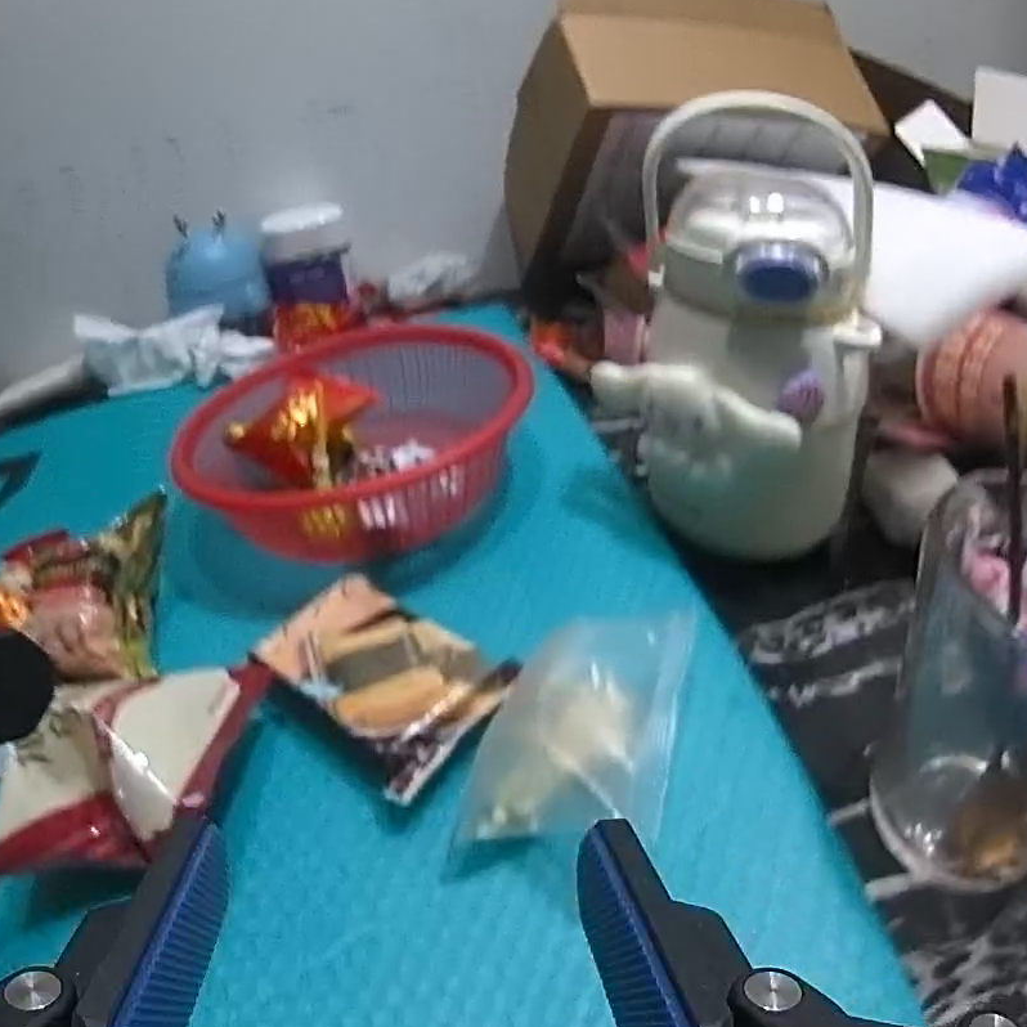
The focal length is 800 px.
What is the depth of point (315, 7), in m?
0.496
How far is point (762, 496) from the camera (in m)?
0.289
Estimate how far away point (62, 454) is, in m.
0.537
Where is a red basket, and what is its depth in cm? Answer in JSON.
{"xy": [452, 389], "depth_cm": 43.1}
